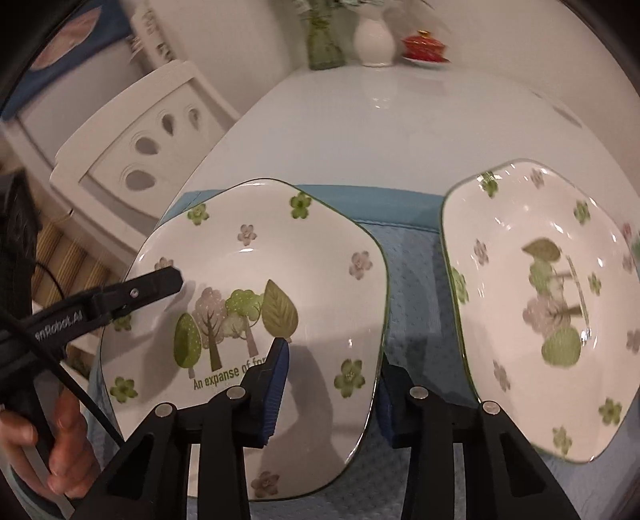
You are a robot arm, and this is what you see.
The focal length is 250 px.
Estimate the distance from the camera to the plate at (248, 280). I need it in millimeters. 137 millimetres.
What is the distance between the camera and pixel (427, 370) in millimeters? 100 millimetres.
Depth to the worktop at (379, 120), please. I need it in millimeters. 228 millimetres.
